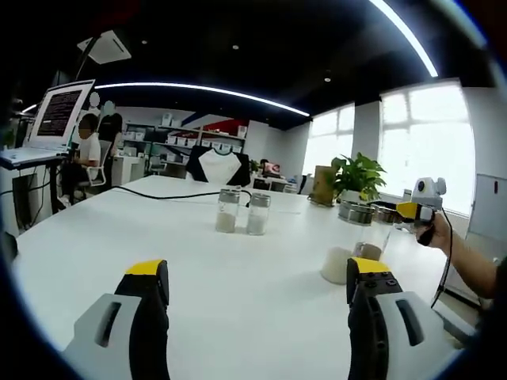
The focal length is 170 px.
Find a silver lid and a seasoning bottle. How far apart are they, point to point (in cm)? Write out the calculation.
Silver lid: pixel (227, 195), depth ≈ 34.0 cm
Seasoning bottle: pixel (261, 201), depth ≈ 35.7 cm
Difference across the image ≈ 7.1 cm
Depth difference = 35.7 - 34.0 = 1.7 cm
Distance = sqrt(difference across the image^2 + depth difference^2) = sqrt(7.1^2 + 1.7^2) = 7.3 cm
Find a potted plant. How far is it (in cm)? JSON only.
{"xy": [356, 180], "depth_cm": 83.4}
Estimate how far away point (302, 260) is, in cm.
27.4
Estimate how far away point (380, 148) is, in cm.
211.8
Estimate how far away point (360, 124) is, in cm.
251.6
